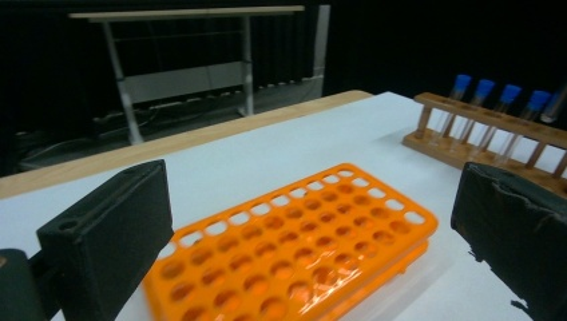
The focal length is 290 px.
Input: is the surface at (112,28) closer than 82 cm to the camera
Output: no
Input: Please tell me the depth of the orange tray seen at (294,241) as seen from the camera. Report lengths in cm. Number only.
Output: 24.9
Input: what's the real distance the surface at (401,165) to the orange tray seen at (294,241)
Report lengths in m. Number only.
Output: 0.261
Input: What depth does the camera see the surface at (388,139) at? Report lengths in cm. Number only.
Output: 50.7
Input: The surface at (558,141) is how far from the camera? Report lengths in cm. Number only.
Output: 33.7
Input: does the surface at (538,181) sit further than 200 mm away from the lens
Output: yes
